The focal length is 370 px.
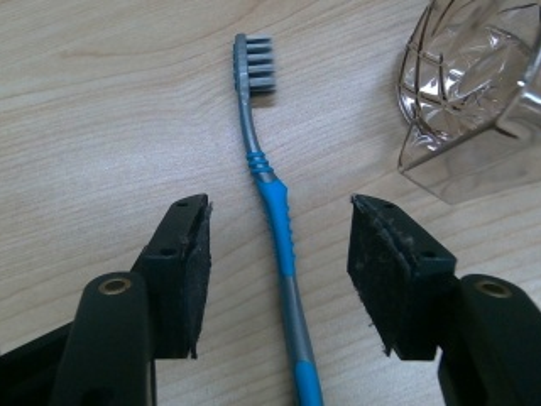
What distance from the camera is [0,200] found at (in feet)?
0.49

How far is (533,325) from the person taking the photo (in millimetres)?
63

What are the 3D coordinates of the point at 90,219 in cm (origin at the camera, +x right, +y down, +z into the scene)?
(-7.6, 0.7, 15.0)

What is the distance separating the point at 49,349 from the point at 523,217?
17.3 cm

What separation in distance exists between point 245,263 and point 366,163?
66mm

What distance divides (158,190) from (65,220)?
41 mm

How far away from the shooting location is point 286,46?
170 millimetres

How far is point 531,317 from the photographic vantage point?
0.07 m

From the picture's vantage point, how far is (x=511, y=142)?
80 mm

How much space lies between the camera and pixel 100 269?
0.15 m

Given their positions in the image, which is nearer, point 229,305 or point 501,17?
point 501,17

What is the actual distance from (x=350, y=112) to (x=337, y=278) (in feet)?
0.24

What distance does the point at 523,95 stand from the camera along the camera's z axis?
0.08 meters

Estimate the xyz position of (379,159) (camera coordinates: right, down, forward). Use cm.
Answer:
(4.6, -1.8, 16.1)

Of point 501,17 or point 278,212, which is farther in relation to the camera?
point 278,212

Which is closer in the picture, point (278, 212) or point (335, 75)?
point (278, 212)

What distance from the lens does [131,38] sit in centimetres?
16.8

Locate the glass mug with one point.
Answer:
(504, 93)
